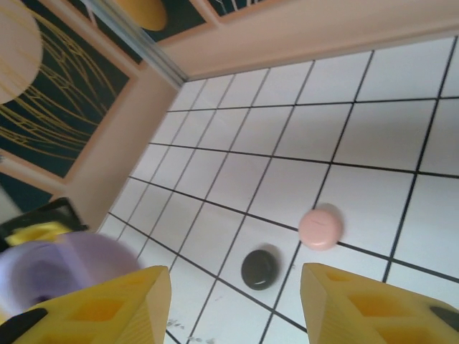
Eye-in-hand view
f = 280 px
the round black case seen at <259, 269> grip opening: 5 cm
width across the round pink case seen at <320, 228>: 5 cm
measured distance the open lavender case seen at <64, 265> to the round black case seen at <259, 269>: 28 cm
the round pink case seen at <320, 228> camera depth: 32 cm
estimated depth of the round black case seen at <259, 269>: 35 cm
